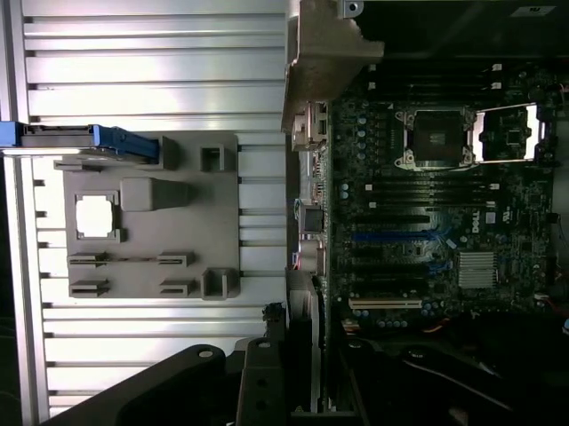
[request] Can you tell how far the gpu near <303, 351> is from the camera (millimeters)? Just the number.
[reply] 124
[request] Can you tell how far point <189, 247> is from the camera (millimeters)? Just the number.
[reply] 438
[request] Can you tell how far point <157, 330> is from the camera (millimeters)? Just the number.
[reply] 452
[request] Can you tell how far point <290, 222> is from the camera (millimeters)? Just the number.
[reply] 423
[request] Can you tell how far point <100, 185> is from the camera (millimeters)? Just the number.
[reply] 431
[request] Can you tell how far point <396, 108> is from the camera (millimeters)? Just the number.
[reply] 409
